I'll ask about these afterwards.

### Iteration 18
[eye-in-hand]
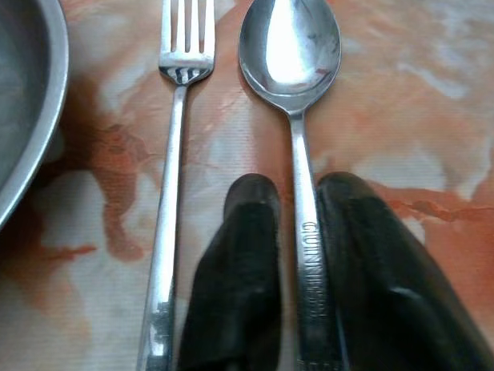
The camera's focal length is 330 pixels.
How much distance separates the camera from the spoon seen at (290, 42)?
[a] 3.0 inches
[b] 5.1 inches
b

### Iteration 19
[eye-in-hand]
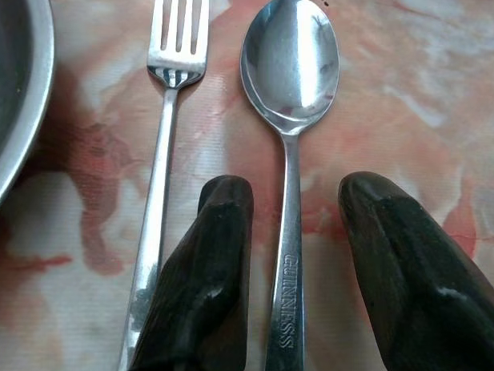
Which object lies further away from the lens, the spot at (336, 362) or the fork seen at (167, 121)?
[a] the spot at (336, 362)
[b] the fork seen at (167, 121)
b
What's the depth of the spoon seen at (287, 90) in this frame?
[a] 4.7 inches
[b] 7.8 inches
a
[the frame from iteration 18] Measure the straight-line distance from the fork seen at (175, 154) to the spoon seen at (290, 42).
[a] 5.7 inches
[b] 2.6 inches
b
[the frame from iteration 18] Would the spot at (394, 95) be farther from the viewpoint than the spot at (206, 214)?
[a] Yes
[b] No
a

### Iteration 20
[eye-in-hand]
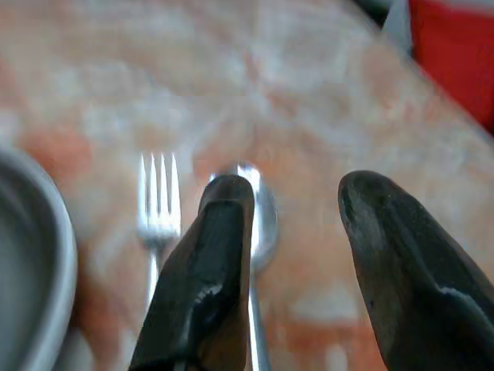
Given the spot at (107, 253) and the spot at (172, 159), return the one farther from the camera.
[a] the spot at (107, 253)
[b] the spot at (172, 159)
b
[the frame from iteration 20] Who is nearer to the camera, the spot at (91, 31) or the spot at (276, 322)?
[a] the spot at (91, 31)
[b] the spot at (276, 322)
b
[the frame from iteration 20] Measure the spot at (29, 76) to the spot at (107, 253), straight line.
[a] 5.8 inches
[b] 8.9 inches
a
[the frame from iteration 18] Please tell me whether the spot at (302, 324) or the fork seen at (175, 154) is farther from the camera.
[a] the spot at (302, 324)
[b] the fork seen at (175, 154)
b
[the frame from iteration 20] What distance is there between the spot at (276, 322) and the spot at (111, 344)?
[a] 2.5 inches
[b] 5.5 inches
a
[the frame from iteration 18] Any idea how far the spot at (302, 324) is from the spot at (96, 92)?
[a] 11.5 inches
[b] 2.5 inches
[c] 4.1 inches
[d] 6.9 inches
c
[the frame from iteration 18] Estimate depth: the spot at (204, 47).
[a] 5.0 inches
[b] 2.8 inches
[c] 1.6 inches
a
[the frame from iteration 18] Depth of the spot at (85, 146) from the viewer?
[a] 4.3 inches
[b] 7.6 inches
a
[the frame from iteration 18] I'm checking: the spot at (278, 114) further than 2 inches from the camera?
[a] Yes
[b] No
a
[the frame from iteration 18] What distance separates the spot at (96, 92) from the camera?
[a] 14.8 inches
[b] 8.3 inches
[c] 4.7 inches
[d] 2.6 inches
c
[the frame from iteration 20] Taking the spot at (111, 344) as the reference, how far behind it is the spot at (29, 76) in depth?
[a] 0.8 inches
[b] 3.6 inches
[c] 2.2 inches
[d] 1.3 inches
b
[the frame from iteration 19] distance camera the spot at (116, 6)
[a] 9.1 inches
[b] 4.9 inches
b
